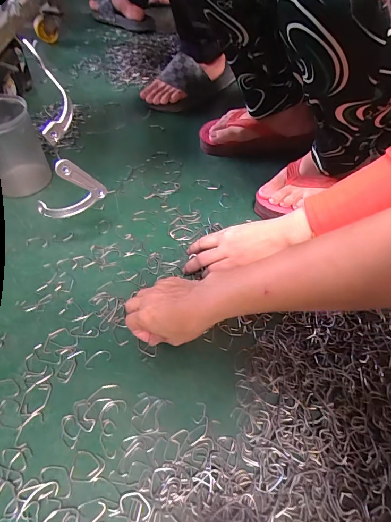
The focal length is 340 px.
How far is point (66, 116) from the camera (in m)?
0.343
